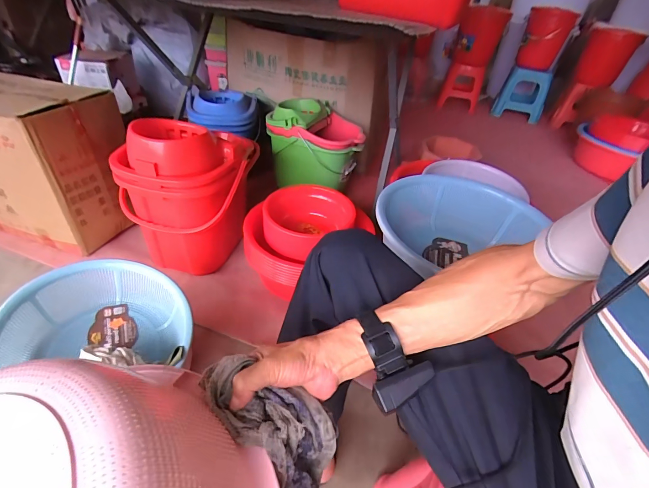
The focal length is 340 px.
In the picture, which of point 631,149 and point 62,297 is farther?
point 631,149

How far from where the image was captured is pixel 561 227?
12.40 inches

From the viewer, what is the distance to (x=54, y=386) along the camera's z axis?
0.26 metres

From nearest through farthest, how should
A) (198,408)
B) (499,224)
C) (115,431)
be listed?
(115,431), (198,408), (499,224)

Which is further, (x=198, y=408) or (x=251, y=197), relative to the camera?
(x=251, y=197)

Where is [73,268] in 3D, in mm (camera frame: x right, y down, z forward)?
(-486, 47, 656)

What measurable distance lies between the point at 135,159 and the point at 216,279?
0.38 meters

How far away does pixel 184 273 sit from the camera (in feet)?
3.20

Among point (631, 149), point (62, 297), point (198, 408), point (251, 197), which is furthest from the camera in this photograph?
point (631, 149)

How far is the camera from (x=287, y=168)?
1310 mm

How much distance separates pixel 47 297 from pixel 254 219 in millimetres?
457

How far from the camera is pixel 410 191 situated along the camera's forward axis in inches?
34.13

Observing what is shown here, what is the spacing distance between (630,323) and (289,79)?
138.2 cm

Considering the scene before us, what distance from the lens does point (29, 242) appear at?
40.27 inches

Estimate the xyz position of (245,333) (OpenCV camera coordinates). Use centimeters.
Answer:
(-20.3, 23.0, 87.4)

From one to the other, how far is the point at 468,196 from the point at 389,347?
659 mm

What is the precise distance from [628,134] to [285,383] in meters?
2.34

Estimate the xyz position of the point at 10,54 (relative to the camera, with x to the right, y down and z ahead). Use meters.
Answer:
(-1.383, -0.835, 1.494)

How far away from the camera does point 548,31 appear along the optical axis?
221.8cm

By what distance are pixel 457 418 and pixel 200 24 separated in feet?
6.32

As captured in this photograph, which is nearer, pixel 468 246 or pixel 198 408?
pixel 198 408

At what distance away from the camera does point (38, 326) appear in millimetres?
654

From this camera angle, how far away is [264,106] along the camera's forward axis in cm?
142.0
